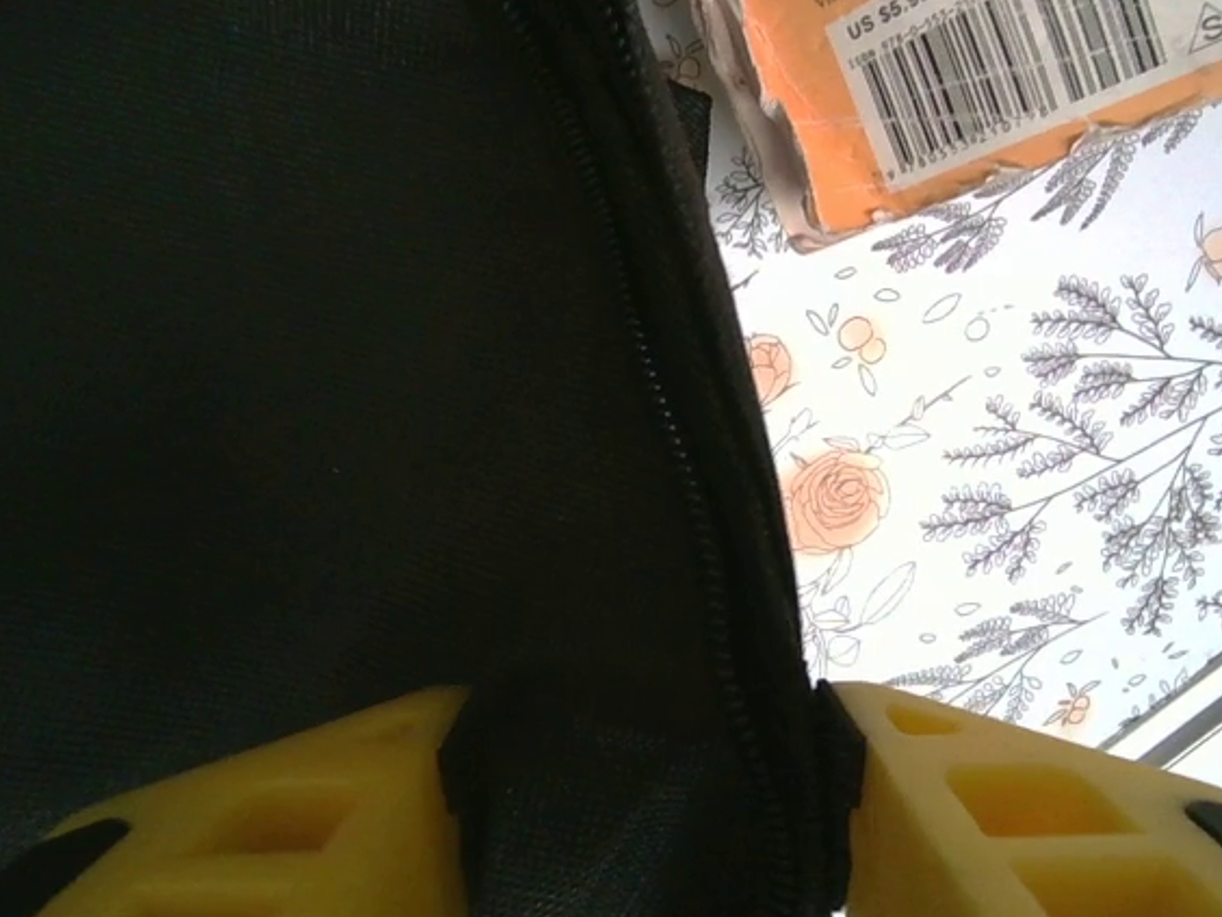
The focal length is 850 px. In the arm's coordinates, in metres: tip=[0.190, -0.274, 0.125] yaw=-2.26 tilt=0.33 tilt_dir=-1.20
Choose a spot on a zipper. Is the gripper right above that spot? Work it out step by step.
Zipper: at (791, 866)
Spot straight below the gripper: (654, 722)
Offset right in the image ≈ 0.011 m
Offset up in the image ≈ -0.008 m
Image right, in the arm's axes = (cos(yaw), sin(yaw)) = (cos(-2.26), sin(-2.26)) = (-0.636, -0.772)
Image up, in the arm's axes = (-sin(yaw), cos(yaw)) = (0.772, -0.636)
Move = offset right × image right + offset up × image up = 0.011 × (-0.636, -0.772) + (-0.008) × (0.772, -0.636) = (-0.013, -0.003) m
New position = tip + move = (0.190, -0.274) + (-0.013, -0.003) = (0.177, -0.277) m
Length of the move = √((-0.013)² + (-0.003)²) = 0.013 m
Lined up (within 0.02 m)? 0.013 < 0.02, so yes
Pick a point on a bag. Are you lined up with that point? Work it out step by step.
Bag: at (349, 402)
Spot straight below the gripper: (654, 722)
Offset right in the image ≈ -0.035 m
Offset up in the image ≈ 0.033 m
Image right, in the arm's axes = (cos(yaw), sin(yaw)) = (cos(-2.26), sin(-2.26)) = (-0.636, -0.772)
Image up, in the arm's axes = (-sin(yaw), cos(yaw)) = (0.772, -0.636)
Move = offset right × image right + offset up × image up = -0.035 × (-0.636, -0.772) + 0.033 × (0.772, -0.636) = (0.048, 0.006) m
New position = tip + move = (0.190, -0.274) + (0.048, 0.006) = (0.238, -0.268) m
Length of the move = √(0.048² + 0.006²) = 0.048 m
Lined up (within 0.02 m)? 0.048 ≥ 0.02, so no
